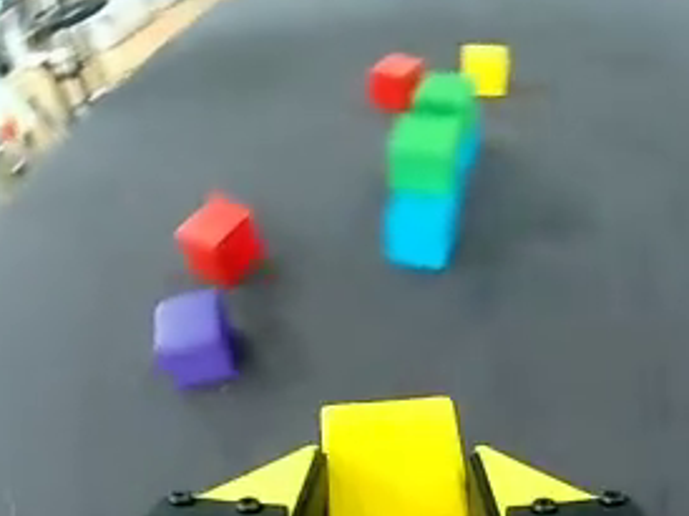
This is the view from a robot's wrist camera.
[request] Please tell me the depth of the yellow cube at (391, 466) as seen from the camera. Answer in inches.
[reply] 4.0
[request] How much depth separates point (373, 290) from point (360, 174)? Answer in inches.
[reply] 2.6
[request] Depth reading at point (61, 361)? Answer in inches.
[reply] 10.3
[request] Check: point (154, 366) nearer than 20 inches to camera?
[reply] Yes
